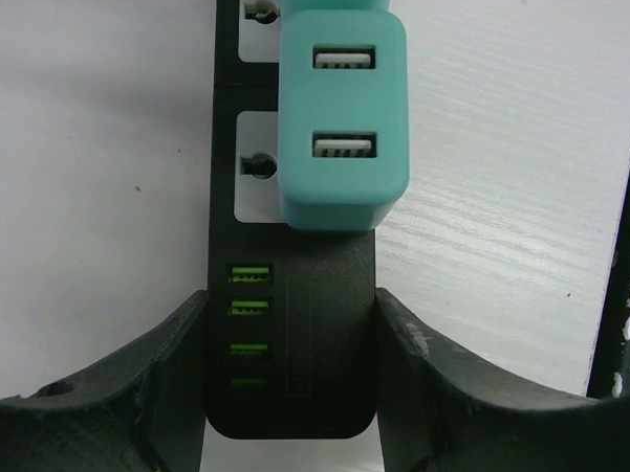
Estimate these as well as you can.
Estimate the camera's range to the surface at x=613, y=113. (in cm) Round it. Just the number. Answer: 17
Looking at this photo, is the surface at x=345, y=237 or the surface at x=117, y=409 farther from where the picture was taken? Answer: surface at x=345, y=237
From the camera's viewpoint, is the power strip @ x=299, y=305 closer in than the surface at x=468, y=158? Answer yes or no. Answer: yes
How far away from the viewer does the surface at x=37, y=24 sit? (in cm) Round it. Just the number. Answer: 17
